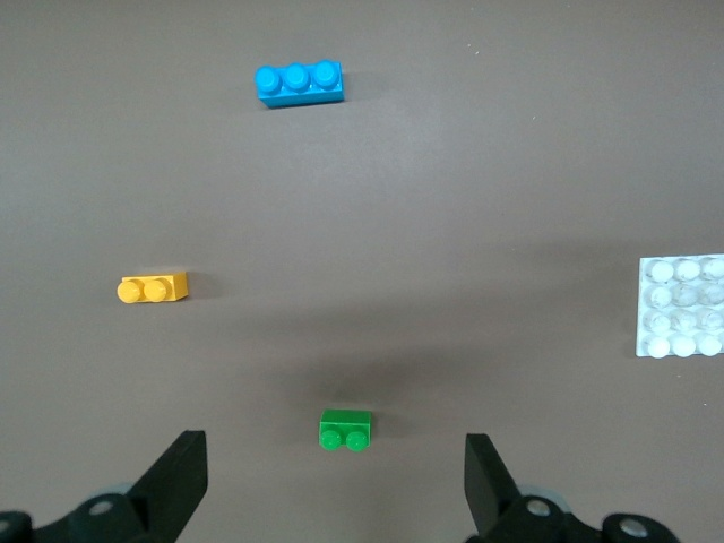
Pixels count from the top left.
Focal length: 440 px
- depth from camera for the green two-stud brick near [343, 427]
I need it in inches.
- It's 21.1 in away.
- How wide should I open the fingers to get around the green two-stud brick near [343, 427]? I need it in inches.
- roughly 1.7 in
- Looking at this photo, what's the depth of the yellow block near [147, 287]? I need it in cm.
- Approximately 50.5 cm.
